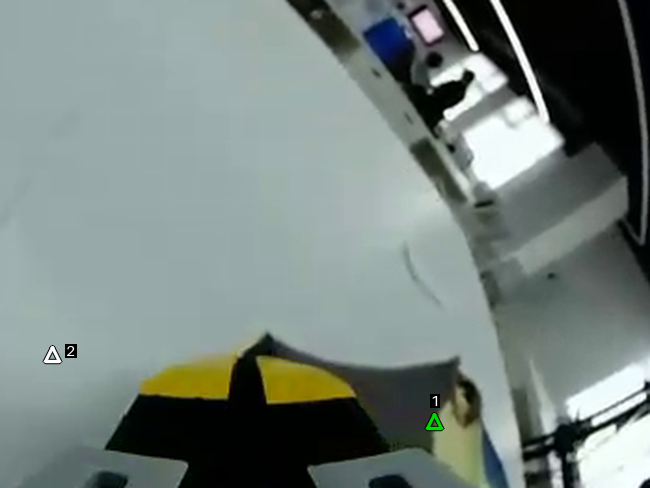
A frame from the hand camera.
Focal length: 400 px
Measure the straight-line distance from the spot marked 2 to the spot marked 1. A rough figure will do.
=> 0.39 metres.
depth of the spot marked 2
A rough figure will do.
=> 0.12 metres.
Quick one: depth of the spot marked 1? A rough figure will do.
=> 0.40 metres.
